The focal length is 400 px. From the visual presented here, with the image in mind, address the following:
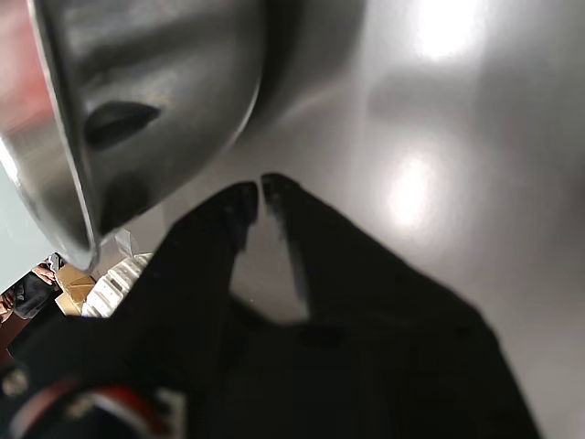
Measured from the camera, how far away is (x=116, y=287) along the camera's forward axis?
27.5cm

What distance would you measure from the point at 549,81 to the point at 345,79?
0.081 meters

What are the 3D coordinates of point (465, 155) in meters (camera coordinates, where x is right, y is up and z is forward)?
(0.068, 0.025, 0.132)

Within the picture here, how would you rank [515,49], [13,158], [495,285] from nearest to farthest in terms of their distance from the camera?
[515,49] → [495,285] → [13,158]

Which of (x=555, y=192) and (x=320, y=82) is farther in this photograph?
(x=320, y=82)

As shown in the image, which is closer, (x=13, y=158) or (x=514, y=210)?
(x=514, y=210)

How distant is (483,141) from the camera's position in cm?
12.4

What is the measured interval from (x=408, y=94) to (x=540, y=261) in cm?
8.5

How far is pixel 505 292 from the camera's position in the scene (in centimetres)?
14.8

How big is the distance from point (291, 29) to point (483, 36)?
79 mm

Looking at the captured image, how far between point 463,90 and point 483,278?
0.082 metres

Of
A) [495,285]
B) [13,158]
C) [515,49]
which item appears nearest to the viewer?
[515,49]

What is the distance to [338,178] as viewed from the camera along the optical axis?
0.584 ft

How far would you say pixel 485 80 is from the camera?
111 mm

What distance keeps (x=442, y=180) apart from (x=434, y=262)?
4.1 cm

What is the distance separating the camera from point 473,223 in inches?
5.68

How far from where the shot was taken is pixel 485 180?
132 mm

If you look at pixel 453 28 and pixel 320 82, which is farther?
pixel 320 82

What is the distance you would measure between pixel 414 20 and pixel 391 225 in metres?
0.092

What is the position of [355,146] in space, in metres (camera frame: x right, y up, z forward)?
(0.030, 0.032, 0.163)

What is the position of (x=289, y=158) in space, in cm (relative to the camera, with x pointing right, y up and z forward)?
(0.3, 3.1, 19.1)

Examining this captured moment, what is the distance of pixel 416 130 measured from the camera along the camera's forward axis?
0.141 metres

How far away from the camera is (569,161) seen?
0.339 feet
